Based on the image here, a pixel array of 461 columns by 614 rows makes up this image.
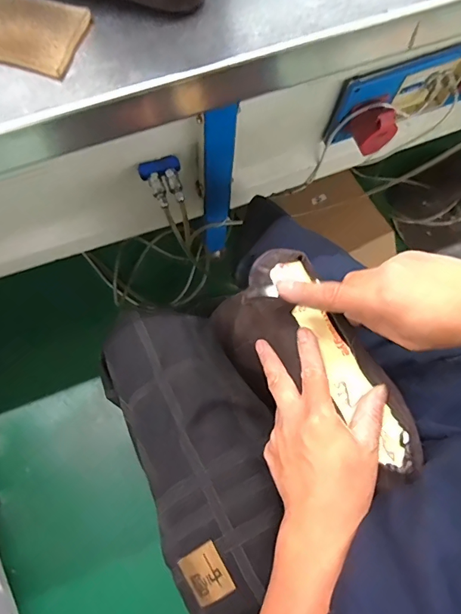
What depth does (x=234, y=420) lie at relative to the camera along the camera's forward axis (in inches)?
17.90

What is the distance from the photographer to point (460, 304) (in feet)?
1.04

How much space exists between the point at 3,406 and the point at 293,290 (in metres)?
0.91

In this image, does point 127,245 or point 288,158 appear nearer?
point 288,158

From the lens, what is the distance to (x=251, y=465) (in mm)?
431

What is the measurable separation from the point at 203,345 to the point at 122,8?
0.34 metres

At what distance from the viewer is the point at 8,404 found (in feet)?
3.34

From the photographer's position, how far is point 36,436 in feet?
3.10

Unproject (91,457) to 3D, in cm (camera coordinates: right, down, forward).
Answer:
(-31.4, 34.0, 96.4)

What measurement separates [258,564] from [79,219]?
2.060ft

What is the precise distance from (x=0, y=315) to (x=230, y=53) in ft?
2.99

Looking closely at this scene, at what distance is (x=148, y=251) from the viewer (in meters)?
1.03

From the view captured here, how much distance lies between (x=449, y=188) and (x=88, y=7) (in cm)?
100.6

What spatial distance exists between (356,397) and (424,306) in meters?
0.11

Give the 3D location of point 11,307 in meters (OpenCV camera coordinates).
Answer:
(-0.543, 0.003, 1.053)

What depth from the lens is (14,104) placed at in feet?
1.12

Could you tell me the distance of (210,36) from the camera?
1.221 feet

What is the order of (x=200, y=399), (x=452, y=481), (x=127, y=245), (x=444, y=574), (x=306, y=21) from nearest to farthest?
(x=444, y=574), (x=452, y=481), (x=306, y=21), (x=200, y=399), (x=127, y=245)

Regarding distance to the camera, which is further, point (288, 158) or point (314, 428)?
point (288, 158)

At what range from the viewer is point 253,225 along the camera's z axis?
841 mm

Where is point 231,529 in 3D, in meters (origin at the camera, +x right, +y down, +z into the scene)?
(0.001, 0.205, 0.397)

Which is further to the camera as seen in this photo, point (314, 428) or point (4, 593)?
point (4, 593)

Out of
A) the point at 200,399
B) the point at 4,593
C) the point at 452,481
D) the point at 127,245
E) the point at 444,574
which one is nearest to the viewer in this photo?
the point at 444,574
